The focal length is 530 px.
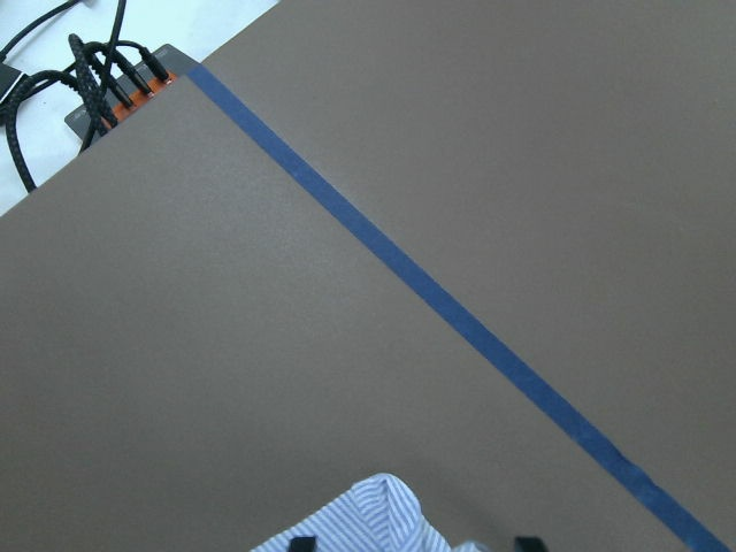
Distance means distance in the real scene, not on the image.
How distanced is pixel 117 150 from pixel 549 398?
0.762 ft

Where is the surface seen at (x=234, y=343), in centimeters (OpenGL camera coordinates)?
(-5.8, -3.0, -23.0)

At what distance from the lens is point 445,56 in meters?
0.277

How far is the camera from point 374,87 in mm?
271

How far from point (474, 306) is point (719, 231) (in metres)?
0.118

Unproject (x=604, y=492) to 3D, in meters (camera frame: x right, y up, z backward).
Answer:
(0.091, -0.085, -0.207)

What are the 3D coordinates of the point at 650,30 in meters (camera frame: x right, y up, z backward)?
(0.148, 0.129, -0.279)

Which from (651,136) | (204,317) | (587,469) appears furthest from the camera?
(651,136)

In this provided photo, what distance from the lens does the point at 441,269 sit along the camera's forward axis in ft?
0.782

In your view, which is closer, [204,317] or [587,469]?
[587,469]

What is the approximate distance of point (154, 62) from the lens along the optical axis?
349mm

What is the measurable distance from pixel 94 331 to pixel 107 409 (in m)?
0.035

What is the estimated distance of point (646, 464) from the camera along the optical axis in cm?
21.0

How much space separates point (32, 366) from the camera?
0.228m

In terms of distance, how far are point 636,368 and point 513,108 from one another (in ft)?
0.445

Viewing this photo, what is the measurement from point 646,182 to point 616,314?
68mm

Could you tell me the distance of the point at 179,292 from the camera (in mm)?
238

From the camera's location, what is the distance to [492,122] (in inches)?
10.35

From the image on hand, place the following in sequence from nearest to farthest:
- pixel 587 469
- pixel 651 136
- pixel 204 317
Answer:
pixel 587 469
pixel 204 317
pixel 651 136

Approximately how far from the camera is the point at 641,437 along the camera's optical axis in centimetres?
21.3

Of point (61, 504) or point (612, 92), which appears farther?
point (612, 92)

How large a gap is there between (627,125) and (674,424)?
0.142 m

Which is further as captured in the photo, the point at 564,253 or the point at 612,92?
the point at 612,92
